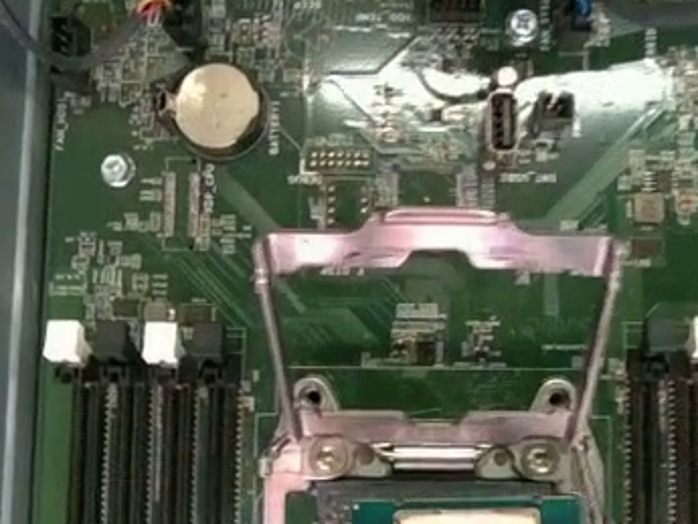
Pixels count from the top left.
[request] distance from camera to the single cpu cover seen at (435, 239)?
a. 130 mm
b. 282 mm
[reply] a.
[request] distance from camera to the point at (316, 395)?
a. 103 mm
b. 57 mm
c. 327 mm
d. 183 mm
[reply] d.
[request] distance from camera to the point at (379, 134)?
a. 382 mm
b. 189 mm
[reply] b.
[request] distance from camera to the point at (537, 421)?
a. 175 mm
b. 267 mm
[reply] a.
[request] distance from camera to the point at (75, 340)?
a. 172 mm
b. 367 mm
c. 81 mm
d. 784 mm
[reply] a.
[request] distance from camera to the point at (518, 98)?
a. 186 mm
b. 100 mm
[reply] a.
